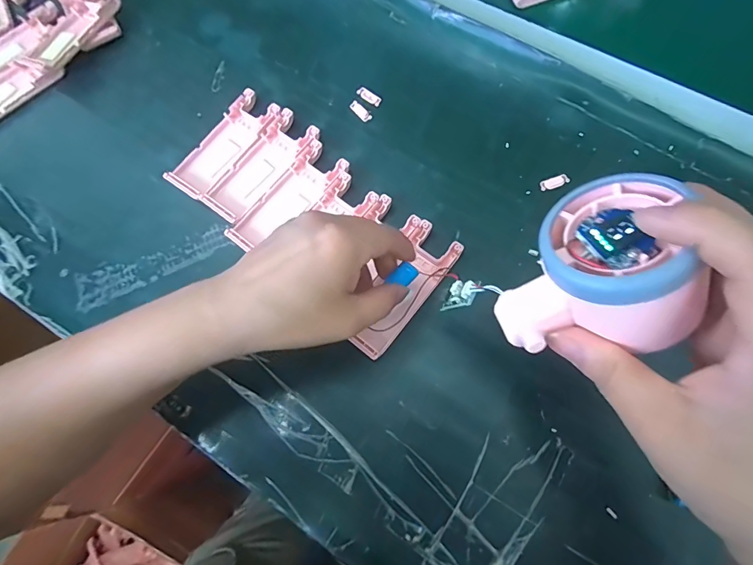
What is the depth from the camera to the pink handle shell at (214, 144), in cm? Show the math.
Edges: (273, 103), (187, 194)
Real size across the view ≈ 10.7 cm
Apparent size = √((273 - 187)² + (194 - 103)²) = 125 px
Focal length ≈ 410 px
Distance = focal length · real size / apparent size = 410 · 10.7 / 125 = 35.1 cm
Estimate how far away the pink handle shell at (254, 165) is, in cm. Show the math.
Edges: (313, 126), (226, 220)
Real size across the view ≈ 10.6 cm
Apparent size = √((313 - 226)² + (220 - 126)²) = 128 px
Distance = focal length · real size / apparent size = 410 · 10.6 / 128 = 34.0 cm
